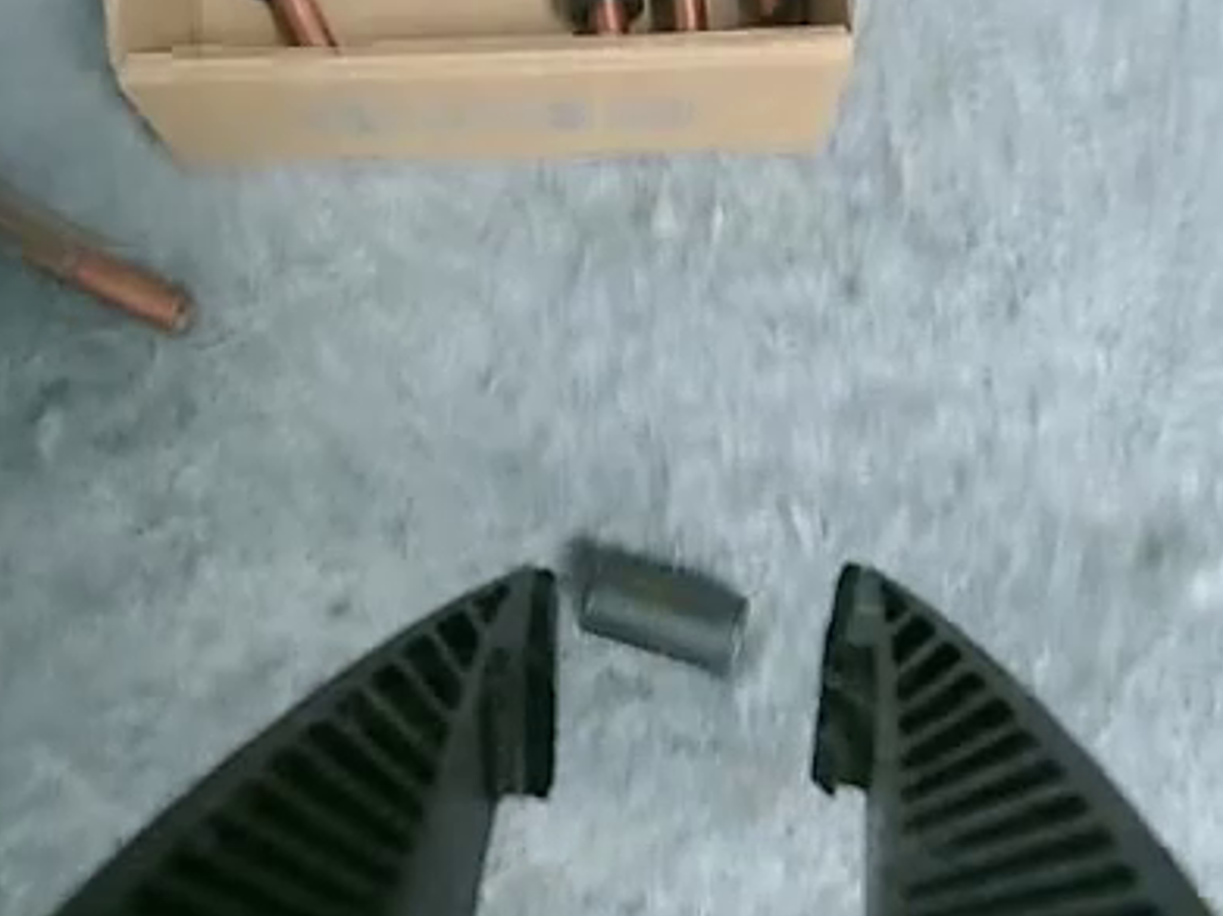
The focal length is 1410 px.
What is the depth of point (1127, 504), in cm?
31.9
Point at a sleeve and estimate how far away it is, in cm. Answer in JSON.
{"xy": [658, 614], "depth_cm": 29.7}
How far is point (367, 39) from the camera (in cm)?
34.0
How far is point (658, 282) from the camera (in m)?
0.329
